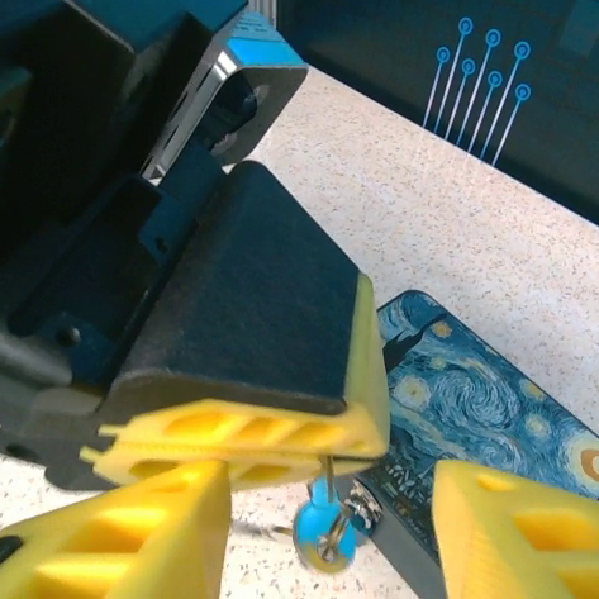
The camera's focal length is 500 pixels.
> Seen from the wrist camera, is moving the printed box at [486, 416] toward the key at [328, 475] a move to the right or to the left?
left
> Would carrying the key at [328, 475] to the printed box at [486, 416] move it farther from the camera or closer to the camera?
farther
